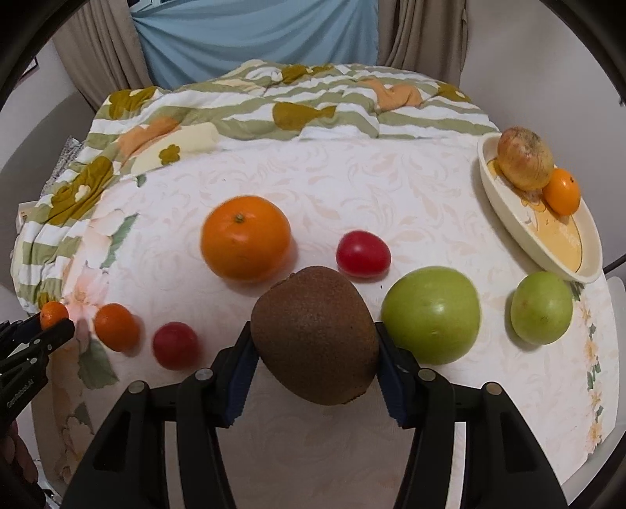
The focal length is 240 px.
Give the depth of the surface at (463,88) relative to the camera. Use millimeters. About 798 mm.
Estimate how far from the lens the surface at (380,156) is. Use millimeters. About 213 mm.
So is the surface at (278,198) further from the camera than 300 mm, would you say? No.
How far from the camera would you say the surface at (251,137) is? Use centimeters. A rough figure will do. About 54 cm.
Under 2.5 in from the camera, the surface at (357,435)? No.
